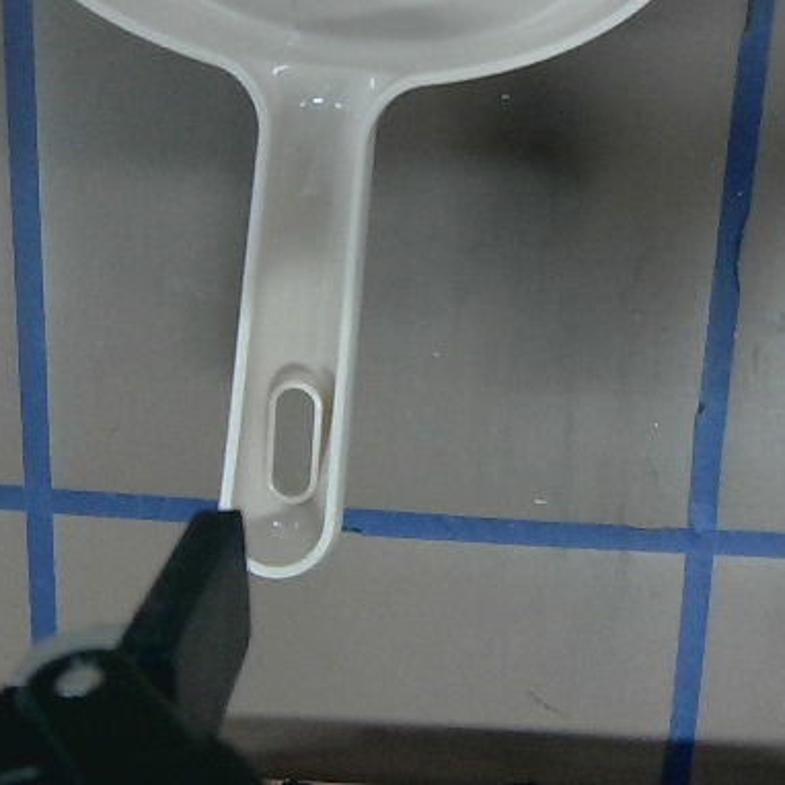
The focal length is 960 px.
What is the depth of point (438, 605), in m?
0.355
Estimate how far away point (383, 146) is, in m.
0.319
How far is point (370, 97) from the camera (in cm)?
25.6
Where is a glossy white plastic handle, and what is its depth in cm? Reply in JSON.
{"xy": [286, 455], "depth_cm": 26.5}
